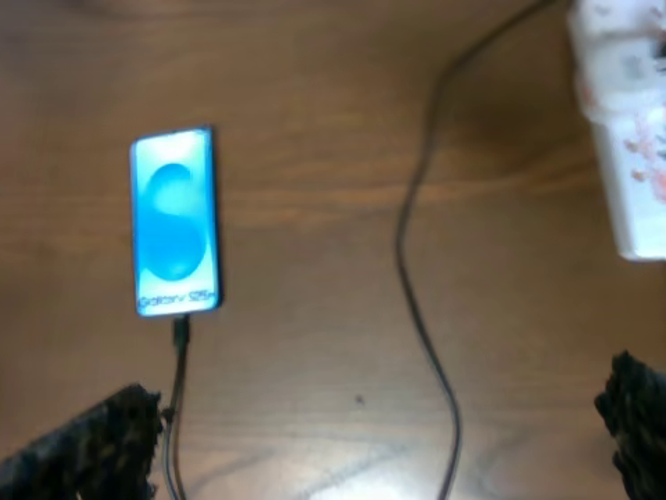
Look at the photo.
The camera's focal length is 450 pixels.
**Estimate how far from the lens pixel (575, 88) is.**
About 344 millimetres.

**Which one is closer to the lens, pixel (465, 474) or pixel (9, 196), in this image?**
Pixel (465, 474).

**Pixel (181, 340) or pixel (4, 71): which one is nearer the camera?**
Pixel (181, 340).

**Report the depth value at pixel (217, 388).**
About 373 millimetres.

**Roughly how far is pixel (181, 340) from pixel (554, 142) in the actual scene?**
About 342 millimetres.

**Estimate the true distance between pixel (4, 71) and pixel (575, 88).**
About 524 millimetres.

